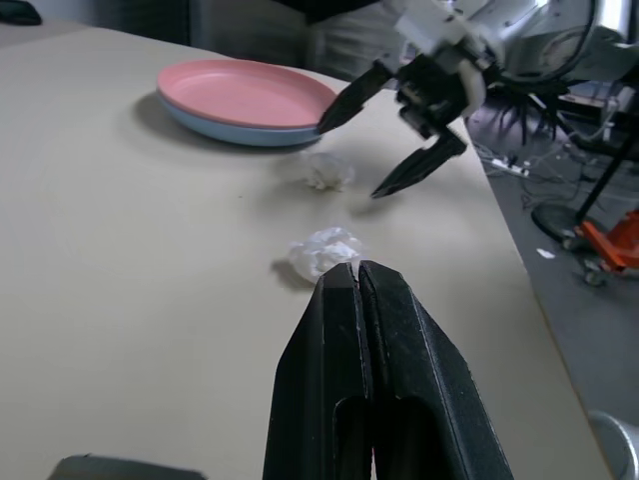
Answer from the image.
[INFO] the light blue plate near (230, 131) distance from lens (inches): 13.5
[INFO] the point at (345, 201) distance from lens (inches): 12.8
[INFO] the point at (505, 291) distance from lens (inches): 10.8
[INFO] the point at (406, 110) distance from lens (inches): 12.0
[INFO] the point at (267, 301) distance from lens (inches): 8.8
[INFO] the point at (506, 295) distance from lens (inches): 10.7
